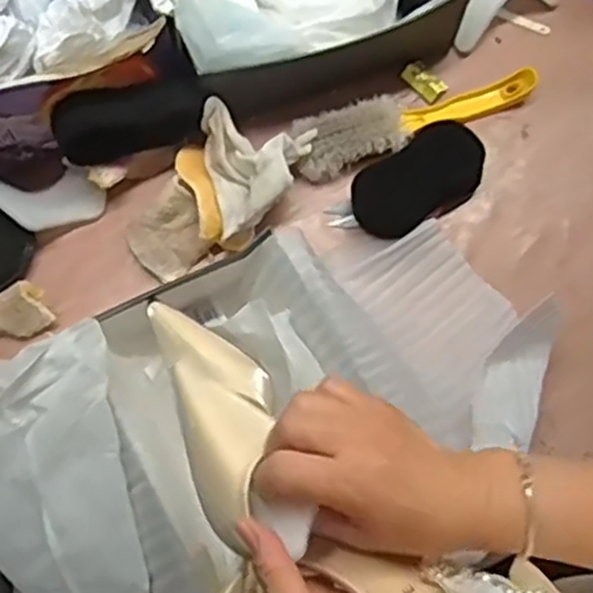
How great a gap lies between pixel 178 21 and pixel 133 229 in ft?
0.608

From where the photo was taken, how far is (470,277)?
699 millimetres

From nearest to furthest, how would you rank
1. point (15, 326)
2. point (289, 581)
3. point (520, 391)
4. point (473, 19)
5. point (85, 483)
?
point (289, 581) < point (85, 483) < point (520, 391) < point (15, 326) < point (473, 19)

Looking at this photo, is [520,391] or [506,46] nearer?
[520,391]

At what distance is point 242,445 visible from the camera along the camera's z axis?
17.87 inches

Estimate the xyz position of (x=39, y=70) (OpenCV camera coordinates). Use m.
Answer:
(-0.198, -0.174, 0.591)

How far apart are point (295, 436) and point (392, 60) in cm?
47.2

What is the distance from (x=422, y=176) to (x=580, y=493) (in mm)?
350

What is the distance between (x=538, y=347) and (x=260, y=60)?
0.323 m

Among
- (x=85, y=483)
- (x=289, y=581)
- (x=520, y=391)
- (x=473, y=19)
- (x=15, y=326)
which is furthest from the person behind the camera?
(x=473, y=19)

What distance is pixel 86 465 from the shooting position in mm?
527

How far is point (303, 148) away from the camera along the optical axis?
0.696m

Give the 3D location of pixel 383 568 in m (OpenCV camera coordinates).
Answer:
(0.047, 0.148, 0.424)

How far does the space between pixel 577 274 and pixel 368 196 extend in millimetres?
202

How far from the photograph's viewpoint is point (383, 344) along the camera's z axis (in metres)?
0.593

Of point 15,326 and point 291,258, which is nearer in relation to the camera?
point 291,258

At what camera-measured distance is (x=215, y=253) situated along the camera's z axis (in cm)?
69.8

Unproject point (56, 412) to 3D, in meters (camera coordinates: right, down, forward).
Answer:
(-0.161, 0.077, 0.514)

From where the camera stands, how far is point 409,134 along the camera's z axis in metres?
0.714

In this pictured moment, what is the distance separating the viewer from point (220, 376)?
1.946 ft

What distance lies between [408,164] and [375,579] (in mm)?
379

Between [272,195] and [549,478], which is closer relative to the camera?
[549,478]

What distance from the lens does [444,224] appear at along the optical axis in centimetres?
70.9
